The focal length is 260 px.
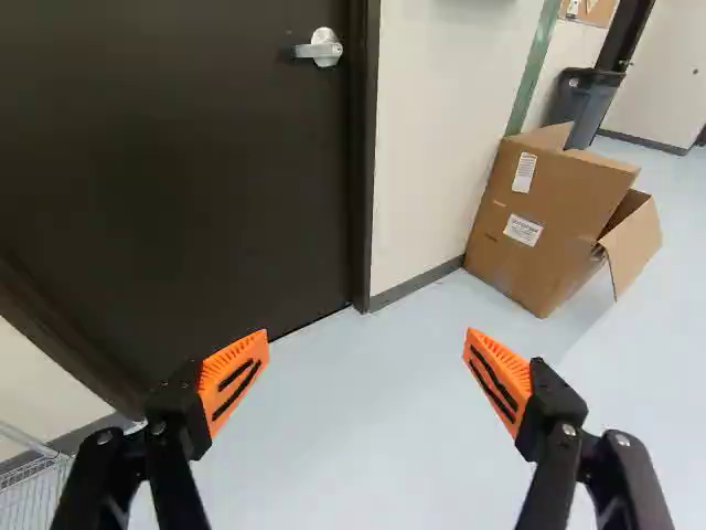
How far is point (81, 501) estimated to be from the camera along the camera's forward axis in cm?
7.9

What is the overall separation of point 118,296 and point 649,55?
5293mm

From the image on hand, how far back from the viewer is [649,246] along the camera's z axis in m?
1.151

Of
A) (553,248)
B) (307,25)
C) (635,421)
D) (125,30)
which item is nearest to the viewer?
(125,30)

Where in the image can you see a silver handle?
(321, 48)

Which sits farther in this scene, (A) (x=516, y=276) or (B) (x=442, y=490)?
(A) (x=516, y=276)

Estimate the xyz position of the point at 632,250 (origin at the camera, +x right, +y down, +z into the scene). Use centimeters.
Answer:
(110.1, -10.6, 105.6)

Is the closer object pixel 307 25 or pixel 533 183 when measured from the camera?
pixel 307 25

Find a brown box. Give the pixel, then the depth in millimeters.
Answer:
(552,210), 1023 millimeters

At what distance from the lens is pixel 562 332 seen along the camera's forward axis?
1121 mm

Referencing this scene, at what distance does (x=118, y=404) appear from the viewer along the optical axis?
0.755 metres

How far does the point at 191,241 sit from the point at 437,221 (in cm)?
92.2

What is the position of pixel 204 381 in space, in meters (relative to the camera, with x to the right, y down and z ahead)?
(-0.076, 0.051, 0.128)

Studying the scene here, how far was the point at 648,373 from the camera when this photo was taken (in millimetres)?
967

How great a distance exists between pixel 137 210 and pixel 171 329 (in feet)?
1.245

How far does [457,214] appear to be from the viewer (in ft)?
3.983

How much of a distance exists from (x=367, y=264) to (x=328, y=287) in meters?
0.194

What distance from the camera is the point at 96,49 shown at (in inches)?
18.44

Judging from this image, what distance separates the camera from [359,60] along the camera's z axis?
0.674m
